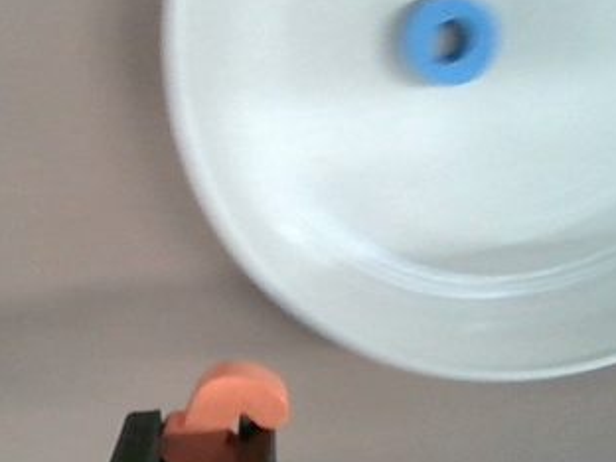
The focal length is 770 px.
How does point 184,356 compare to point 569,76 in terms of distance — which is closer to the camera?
point 569,76

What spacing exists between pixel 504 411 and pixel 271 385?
0.146 m

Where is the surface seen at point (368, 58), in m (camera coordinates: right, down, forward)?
(0.016, -0.047, 0.208)

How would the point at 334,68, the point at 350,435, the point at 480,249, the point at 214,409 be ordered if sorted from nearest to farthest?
the point at 214,409 → the point at 334,68 → the point at 480,249 → the point at 350,435

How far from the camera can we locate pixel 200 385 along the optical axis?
0.499 feet

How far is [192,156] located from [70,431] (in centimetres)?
11.7

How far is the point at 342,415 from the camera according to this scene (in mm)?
264

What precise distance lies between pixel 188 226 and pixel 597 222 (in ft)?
0.407

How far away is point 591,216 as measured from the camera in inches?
9.36

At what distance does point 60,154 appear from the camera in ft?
0.705

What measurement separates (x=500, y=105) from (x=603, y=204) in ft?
0.155

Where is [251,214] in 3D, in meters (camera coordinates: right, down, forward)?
(-0.016, -0.005, 0.211)

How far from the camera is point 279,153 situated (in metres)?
0.213

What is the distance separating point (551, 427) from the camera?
276 mm

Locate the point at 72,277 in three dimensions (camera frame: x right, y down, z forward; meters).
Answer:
(-0.073, 0.014, 0.232)

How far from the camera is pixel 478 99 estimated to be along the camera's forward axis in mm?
218

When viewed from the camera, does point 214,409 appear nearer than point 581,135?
Yes

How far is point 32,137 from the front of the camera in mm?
212

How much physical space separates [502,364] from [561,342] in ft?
0.065

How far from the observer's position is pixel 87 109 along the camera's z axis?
210mm

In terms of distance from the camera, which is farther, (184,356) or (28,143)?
(184,356)

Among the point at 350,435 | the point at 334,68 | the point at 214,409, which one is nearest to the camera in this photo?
the point at 214,409

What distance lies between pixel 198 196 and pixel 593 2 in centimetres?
12.3
